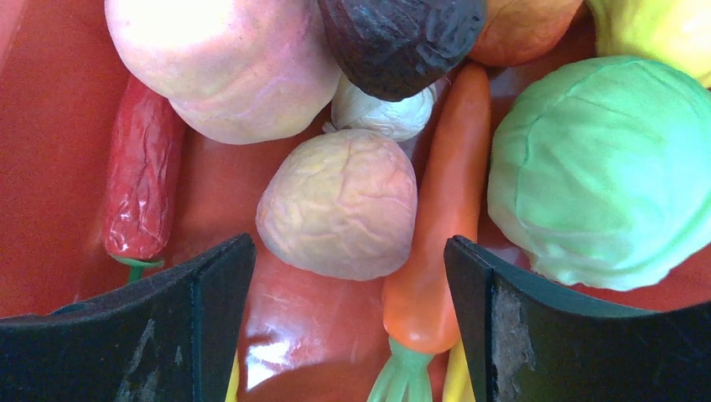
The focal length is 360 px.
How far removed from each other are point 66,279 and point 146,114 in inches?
3.33

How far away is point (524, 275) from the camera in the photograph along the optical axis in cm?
9.5

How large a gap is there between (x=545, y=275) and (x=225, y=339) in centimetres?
13.6

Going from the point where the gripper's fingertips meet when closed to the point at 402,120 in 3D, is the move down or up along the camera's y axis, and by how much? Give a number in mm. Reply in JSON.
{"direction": "up", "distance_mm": 52}

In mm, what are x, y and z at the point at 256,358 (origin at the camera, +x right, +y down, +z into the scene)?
(-54, 82, 185)

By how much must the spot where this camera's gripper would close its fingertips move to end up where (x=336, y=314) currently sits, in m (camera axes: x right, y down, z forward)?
(-0.008, 0.041, 0.041)

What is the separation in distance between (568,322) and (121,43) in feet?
0.46

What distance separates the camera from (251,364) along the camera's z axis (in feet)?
0.61

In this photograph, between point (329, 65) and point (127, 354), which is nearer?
point (127, 354)

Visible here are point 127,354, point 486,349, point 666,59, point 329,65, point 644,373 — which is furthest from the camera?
point 666,59

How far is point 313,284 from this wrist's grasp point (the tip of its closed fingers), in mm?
50

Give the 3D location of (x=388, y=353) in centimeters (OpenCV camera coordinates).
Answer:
(1.4, 8.1, 19.2)

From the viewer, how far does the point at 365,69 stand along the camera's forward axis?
0.360 ft

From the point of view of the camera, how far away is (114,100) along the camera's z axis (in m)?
0.15

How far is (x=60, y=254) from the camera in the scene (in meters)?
0.15

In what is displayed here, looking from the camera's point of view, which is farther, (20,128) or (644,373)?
(20,128)

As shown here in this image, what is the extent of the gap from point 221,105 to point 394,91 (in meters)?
0.06

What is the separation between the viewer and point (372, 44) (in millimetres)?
103

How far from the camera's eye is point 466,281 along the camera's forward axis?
11.8 cm

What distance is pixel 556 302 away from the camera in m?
0.07

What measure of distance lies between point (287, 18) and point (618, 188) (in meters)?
0.12

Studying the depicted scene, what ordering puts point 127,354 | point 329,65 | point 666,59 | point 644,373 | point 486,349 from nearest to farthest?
point 644,373 → point 127,354 → point 486,349 → point 329,65 → point 666,59

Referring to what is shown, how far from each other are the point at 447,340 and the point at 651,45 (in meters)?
0.15

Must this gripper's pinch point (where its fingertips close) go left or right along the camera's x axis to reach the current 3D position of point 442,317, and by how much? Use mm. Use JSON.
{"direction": "right", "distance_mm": 41}

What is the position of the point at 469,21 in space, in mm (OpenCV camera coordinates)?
(30, -50, 101)

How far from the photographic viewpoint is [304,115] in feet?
0.43
